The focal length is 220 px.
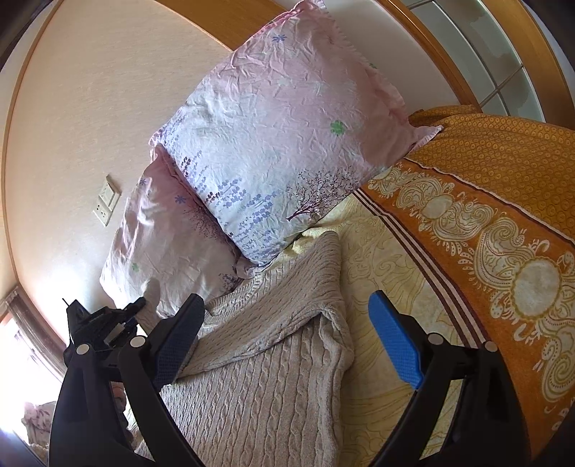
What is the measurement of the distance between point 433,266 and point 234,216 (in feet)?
1.133

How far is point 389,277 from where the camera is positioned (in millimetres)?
183

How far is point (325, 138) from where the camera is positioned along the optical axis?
1.003 feet

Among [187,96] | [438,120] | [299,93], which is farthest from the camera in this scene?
[187,96]

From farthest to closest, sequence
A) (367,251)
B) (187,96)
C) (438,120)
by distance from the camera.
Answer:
(187,96)
(438,120)
(367,251)

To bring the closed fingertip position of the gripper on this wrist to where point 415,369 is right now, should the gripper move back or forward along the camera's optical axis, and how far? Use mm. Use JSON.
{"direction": "back", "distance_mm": 73}

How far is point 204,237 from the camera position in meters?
0.449

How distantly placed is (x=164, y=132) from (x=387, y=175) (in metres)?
0.467

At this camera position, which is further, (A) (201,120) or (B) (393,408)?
(A) (201,120)

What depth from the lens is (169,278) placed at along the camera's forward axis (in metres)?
0.445

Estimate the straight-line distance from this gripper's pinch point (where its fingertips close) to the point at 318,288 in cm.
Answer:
8.8

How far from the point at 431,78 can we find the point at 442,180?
35.4cm

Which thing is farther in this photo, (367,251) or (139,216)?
(139,216)

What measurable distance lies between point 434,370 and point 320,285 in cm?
16.4

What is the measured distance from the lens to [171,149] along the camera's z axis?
16.22 inches

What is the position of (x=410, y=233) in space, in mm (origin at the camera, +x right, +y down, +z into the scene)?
(127, 0, 202)

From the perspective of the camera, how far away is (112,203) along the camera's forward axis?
0.542 meters

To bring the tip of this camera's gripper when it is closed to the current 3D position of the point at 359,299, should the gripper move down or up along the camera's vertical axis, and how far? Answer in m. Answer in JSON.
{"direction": "down", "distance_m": 0.025}

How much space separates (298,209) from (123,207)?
559mm

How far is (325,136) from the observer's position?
11.98 inches

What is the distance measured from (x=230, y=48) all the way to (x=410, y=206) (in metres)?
0.474

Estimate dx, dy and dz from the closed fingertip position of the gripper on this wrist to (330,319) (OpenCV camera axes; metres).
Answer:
(0.036, 0.037, 0.047)

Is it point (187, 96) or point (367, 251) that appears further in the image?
point (187, 96)

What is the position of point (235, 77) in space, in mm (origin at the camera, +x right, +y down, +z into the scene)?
(-86, -264, 303)

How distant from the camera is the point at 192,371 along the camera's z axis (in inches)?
11.15

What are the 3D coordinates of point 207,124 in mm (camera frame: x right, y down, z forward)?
(-143, -196, 350)

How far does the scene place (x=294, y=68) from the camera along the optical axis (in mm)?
275
